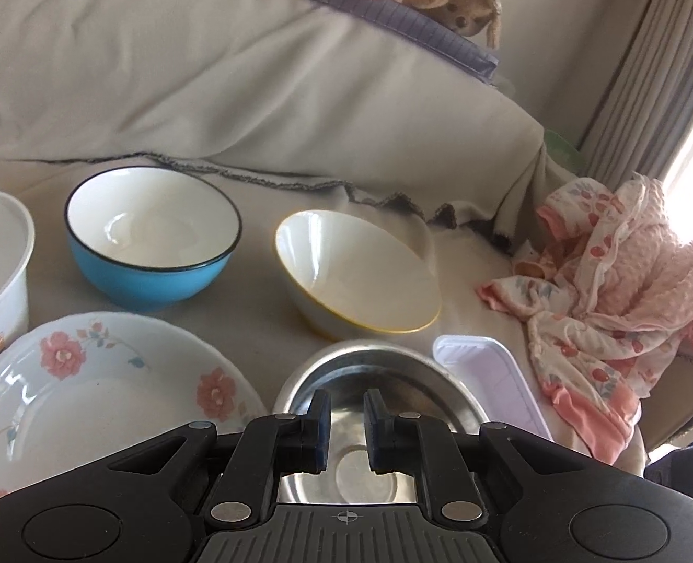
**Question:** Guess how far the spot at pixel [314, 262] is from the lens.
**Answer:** 0.362 m

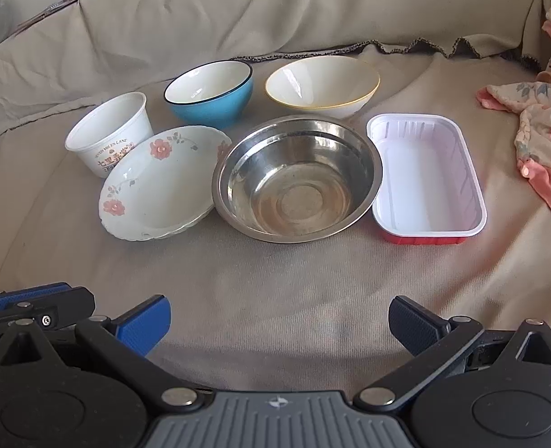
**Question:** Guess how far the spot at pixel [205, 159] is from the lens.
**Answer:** 0.440 m

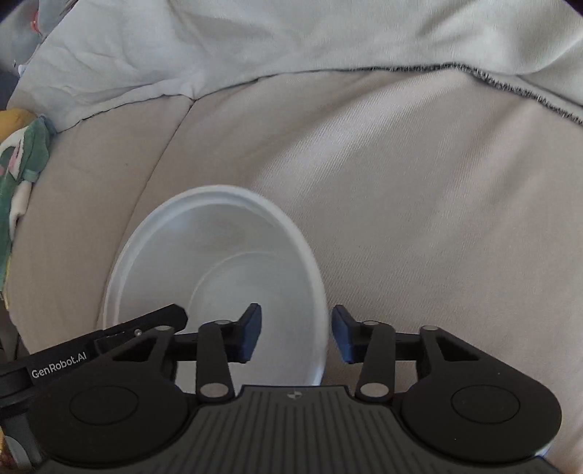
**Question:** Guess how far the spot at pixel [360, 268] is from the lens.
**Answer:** 0.183 m

